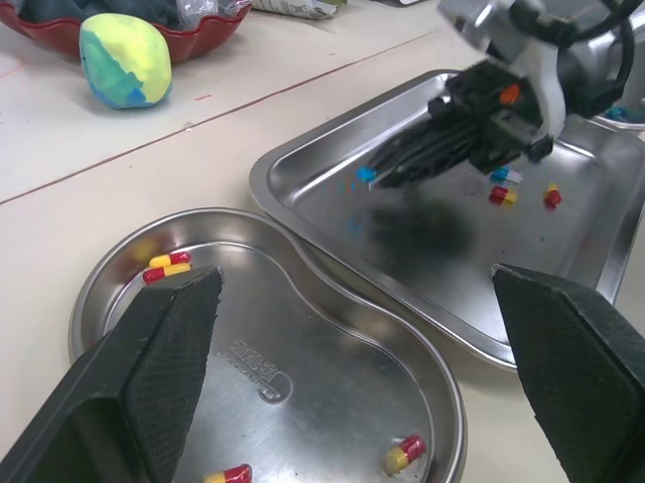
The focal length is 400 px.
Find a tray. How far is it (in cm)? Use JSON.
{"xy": [426, 244], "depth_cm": 24.6}
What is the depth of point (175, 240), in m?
0.21
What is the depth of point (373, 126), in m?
0.33
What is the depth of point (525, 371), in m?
0.08
